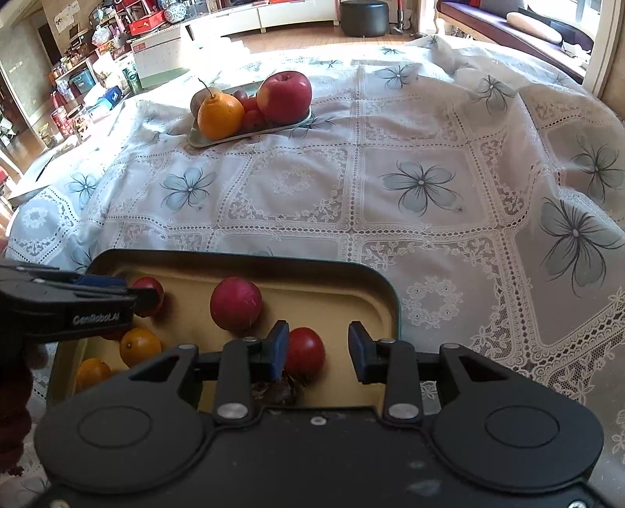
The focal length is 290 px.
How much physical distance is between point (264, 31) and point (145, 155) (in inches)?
110.27

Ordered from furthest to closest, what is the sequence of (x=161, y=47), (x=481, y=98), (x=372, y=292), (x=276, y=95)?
(x=161, y=47) > (x=276, y=95) > (x=481, y=98) > (x=372, y=292)

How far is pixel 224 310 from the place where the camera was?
0.202 metres

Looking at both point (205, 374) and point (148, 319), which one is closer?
point (205, 374)

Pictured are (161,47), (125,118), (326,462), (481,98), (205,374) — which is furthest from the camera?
(161,47)

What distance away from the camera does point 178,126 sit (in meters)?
0.423

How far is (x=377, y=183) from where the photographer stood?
27.9 cm

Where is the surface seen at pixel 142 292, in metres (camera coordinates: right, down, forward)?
(-0.134, 0.026, 0.189)

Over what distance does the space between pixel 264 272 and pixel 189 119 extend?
0.361m

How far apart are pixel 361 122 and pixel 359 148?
5.6 centimetres

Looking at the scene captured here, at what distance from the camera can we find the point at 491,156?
10.16 inches

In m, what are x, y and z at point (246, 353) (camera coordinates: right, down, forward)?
(-0.023, 0.029, 0.084)

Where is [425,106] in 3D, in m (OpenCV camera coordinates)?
(0.145, -0.207, 0.341)

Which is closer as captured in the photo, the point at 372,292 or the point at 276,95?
the point at 372,292

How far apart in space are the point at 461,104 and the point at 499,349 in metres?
0.298

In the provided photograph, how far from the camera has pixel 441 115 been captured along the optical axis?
322mm

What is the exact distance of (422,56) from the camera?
0.535m

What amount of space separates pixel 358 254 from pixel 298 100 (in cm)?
23.2

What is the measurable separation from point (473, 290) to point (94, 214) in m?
0.466

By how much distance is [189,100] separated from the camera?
0.524 m

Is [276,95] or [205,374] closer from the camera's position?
[205,374]

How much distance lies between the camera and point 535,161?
0.176 meters

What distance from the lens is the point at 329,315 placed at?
221mm
